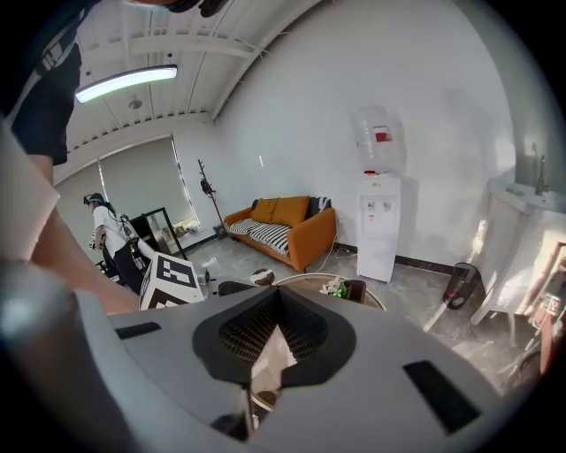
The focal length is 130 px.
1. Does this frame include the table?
Yes
